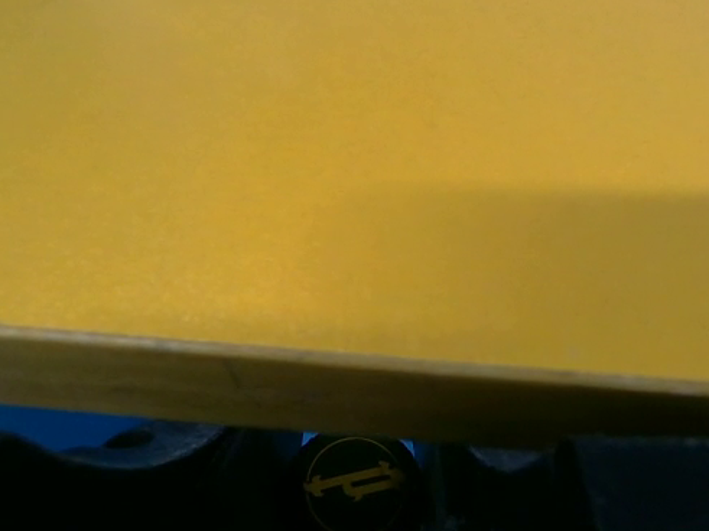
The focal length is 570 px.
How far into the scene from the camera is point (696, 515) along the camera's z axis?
0.030 metres

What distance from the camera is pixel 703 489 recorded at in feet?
0.100

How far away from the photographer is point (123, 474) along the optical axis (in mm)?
43

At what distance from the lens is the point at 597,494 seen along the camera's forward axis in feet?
0.100

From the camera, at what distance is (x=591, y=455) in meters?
0.032

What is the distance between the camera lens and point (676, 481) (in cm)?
3.1
